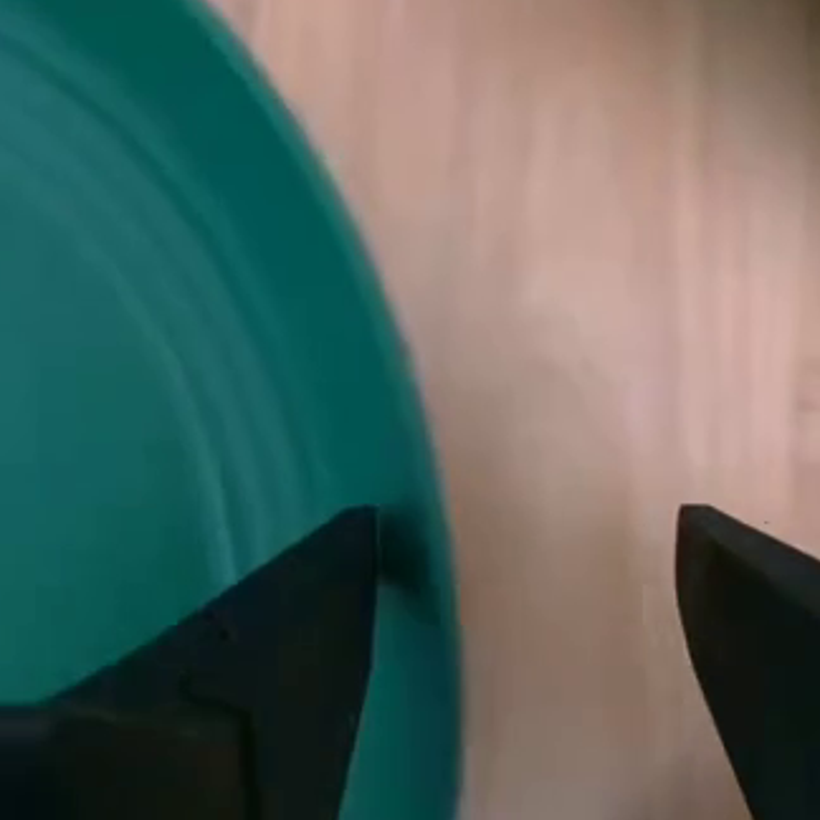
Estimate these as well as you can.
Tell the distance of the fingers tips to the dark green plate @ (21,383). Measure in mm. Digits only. 84
